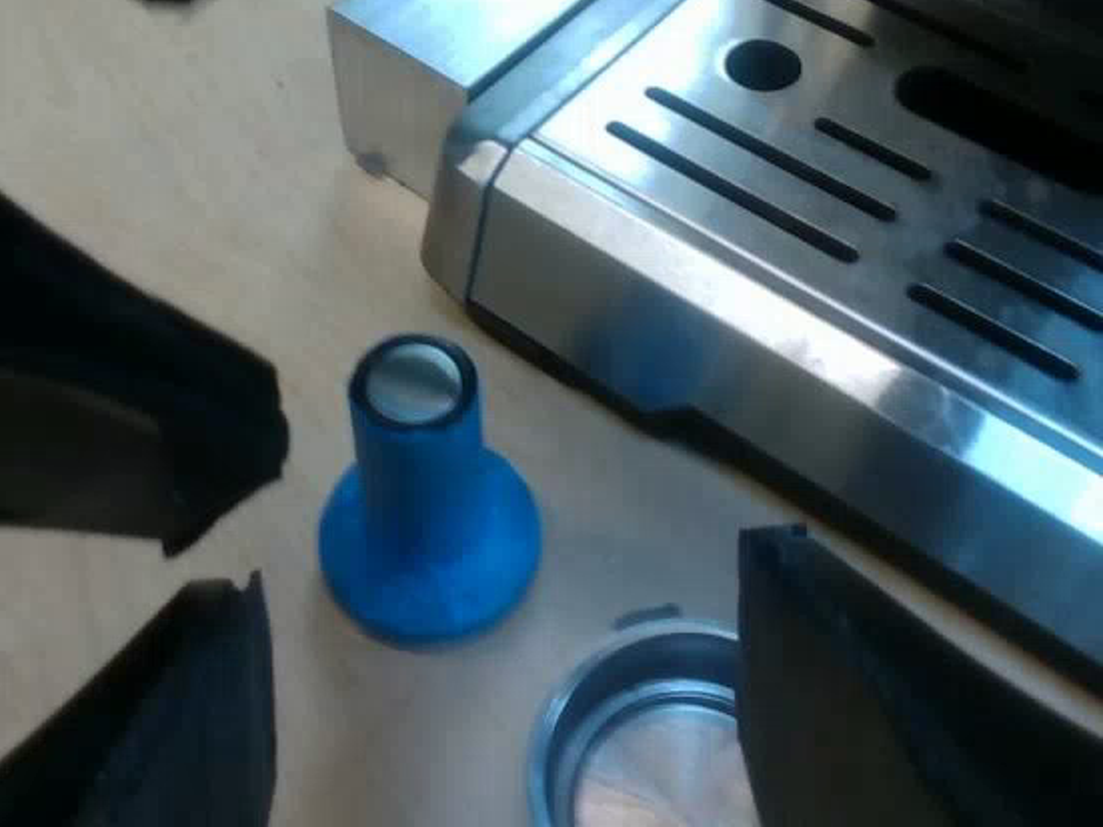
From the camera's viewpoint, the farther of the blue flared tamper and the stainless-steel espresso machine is the stainless-steel espresso machine.
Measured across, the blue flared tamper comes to 4.5 centimetres.
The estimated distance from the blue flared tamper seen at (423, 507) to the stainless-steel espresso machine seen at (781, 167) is 11.5 centimetres.
